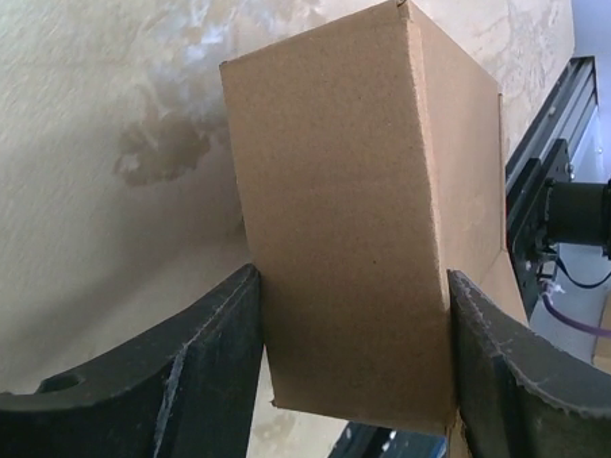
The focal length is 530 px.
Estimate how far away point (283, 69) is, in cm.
12.3
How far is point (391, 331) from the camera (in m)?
0.122
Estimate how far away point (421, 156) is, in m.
0.114
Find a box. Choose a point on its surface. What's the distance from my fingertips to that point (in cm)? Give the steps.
Where the fingertips would meet: pixel (353, 275), depth: about 14.8 cm
Box: pixel (367, 119), depth: about 11.7 cm
Ahead = object depth - fingertip depth = 11.7 - 14.8 = -3.1 cm
Right of the fingertips: about 0.5 cm
Down from the fingertips: about -4.0 cm
Total distance = sqrt(ahead^2 + right^2 + down^2) = sqrt((-3.1)^2 + 0.5^2 + (-4.0)^2) = 5.1 cm
